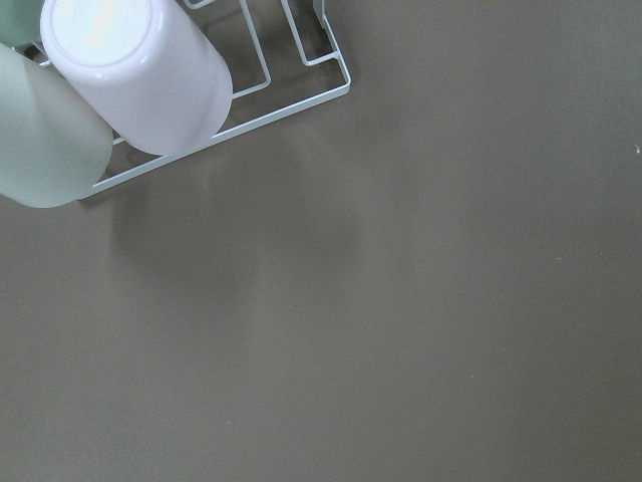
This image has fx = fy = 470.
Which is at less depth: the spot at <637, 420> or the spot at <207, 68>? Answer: Looks like the spot at <207, 68>.
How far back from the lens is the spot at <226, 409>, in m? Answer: Estimated at 0.342 m.
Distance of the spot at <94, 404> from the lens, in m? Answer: Approximately 0.342 m.
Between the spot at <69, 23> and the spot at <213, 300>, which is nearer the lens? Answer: That's the spot at <69, 23>.
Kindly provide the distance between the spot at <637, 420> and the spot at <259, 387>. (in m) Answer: Looks like 0.279 m.
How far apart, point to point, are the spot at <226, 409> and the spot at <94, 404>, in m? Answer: They're about 0.097 m apart.
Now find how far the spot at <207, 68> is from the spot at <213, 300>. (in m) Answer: 0.173 m
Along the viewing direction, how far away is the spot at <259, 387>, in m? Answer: Roughly 0.343 m from the viewpoint.
